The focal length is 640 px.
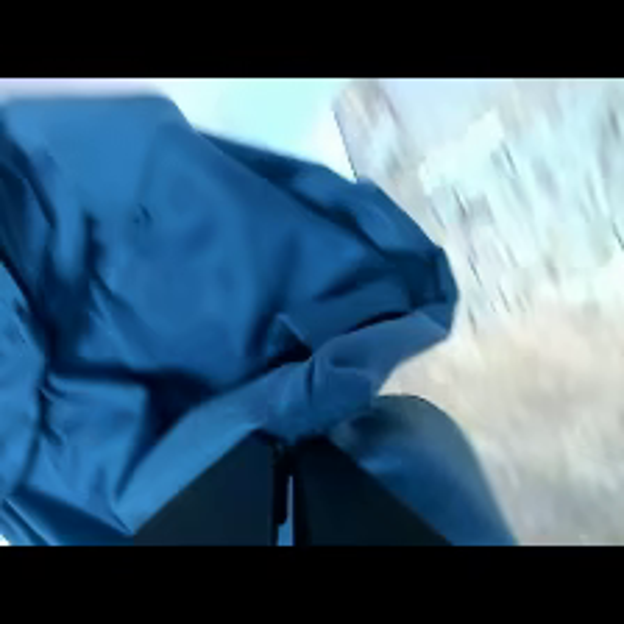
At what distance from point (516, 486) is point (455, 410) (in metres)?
0.042

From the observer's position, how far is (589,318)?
0.836 ft

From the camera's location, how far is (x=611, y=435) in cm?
26.0

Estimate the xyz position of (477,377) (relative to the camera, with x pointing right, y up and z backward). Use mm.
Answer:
(92, -14, -284)

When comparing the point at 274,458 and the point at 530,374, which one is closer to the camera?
the point at 274,458

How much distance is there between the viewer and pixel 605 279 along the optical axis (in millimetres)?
249

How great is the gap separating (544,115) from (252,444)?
186 millimetres

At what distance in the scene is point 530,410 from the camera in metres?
0.276

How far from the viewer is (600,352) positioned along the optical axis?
255mm

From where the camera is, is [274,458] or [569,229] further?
[569,229]

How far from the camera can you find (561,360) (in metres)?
0.264

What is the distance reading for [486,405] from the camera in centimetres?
28.6

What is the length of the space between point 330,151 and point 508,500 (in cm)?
17.9

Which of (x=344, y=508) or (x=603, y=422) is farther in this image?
(x=603, y=422)

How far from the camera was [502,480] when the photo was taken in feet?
0.950

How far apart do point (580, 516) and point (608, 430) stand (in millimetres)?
42

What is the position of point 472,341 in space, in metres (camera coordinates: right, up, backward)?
(0.089, 0.002, -0.282)

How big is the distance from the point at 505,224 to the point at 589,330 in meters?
0.054

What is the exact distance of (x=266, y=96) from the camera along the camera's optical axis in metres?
0.305

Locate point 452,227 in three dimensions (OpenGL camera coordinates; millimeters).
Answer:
(78, 52, -275)

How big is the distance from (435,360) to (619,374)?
7.4 cm
